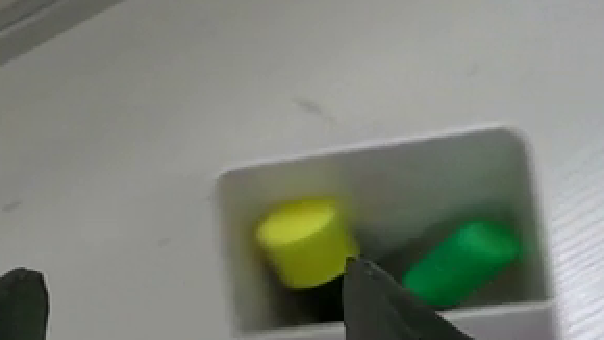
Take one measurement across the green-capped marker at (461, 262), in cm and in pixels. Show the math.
Real size ~ 2.0 cm
Opposite edges: (444, 239), (482, 289)
Apparent size = sqrt((482 - 444)**2 + (289 - 239)**2) = 63 px
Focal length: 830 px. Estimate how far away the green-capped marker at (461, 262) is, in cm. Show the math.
Depth = focal length * real size / apparent size = 830 * 2.0 / 63 = 26.3 cm
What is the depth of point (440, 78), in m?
0.394
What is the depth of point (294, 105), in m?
0.409
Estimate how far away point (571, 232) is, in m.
0.348
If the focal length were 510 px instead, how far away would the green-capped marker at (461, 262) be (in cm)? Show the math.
Depth = focal length * real size / apparent size = 510 * 2.0 / 63 = 16.2 cm
